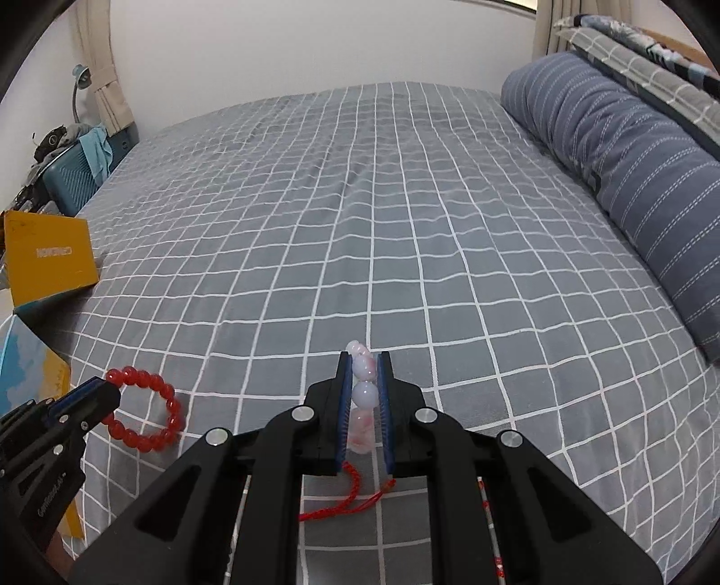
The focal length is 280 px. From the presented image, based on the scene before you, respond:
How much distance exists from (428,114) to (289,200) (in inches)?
19.66

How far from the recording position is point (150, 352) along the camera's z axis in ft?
0.709

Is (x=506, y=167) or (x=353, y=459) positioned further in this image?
(x=506, y=167)

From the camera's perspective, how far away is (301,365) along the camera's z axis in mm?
208

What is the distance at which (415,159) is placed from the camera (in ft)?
1.544

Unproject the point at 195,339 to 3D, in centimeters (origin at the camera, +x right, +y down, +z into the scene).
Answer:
(-16.6, 4.5, 22.8)

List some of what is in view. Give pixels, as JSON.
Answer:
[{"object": "red bead bracelet", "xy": [144, 412]}]

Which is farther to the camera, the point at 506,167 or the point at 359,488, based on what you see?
the point at 506,167

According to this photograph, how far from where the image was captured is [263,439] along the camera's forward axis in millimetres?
65

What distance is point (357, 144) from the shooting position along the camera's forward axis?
53.7cm

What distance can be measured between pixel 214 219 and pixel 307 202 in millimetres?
153

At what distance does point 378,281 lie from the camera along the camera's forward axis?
26.9 cm

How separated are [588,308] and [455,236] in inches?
6.94

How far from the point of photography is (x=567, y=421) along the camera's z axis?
157 mm

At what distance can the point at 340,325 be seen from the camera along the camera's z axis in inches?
9.20

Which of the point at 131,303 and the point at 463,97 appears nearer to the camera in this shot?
the point at 131,303

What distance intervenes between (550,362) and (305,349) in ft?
0.675

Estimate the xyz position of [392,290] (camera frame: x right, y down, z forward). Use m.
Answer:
(0.023, -0.002, 0.258)
